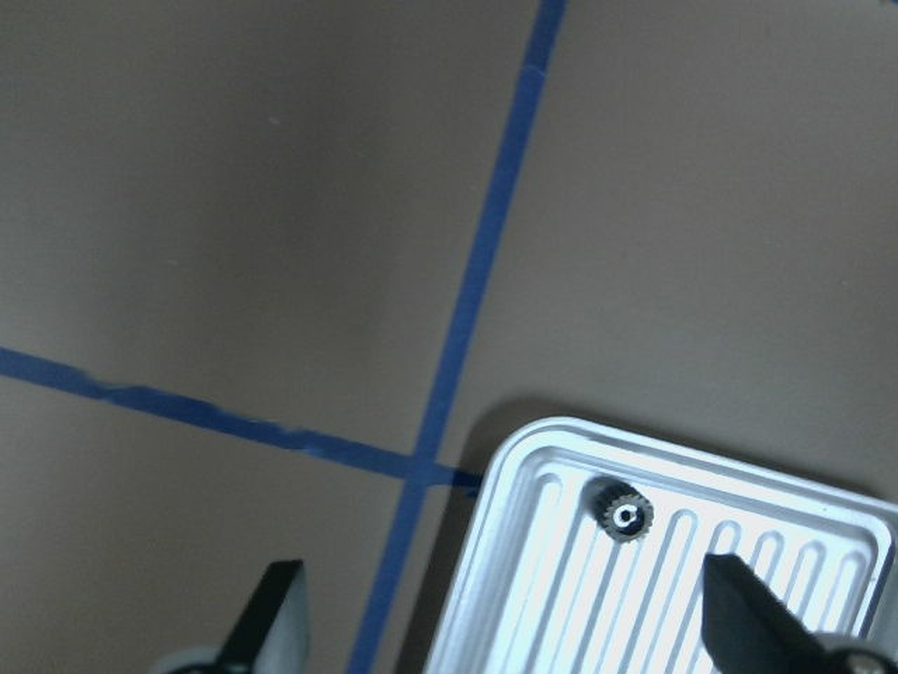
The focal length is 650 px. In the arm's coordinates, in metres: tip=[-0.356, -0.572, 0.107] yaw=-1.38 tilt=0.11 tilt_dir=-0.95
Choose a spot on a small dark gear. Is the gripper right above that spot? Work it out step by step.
Small dark gear: pixel (625, 514)
Going straight down, the gripper lands at: (459, 472)
Gap right in the image ≈ 0.065 m
Gap up in the image ≈ -0.017 m
Image right, in the arm's axes = (cos(yaw), sin(yaw)) = (cos(-1.38), sin(-1.38)) = (0.190, -0.982)
Image up, in the arm's axes = (-sin(yaw), cos(yaw)) = (0.982, 0.190)
Move = gap right × image right + gap up × image up = 0.065 × (0.190, -0.982) + (-0.017) × (0.982, 0.190) = (-0.004, -0.067) m
Goal = tip + move = (-0.356, -0.572) + (-0.004, -0.067) = (-0.360, -0.639) m
Distance to move = √((-0.004)² + (-0.067)²) = 0.067 m
Lined up (within 0.02 m)? 0.067 ≥ 0.02, so no
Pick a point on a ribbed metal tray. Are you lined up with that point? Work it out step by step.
Ribbed metal tray: pixel (786, 562)
Going straight down, the gripper lands at: (459, 472)
Gap right in the image ≈ 0.137 m
Gap up in the image ≈ -0.042 m
Image right, in the arm's axes = (cos(yaw), sin(yaw)) = (cos(-1.38), sin(-1.38)) = (0.190, -0.982)
Image up, in the arm's axes = (-sin(yaw), cos(yaw)) = (0.982, 0.190)
Move = gap right × image right + gap up × image up = 0.137 × (0.190, -0.982) + (-0.042) × (0.982, 0.190) = (-0.015, -0.143) m
Goal = tip + move = (-0.356, -0.572) + (-0.015, -0.143) = (-0.371, -0.715) m
Distance to move = √((-0.015)² + (-0.143)²) = 0.144 m
Lined up (within 0.02 m)? 0.144 ≥ 0.02, so no
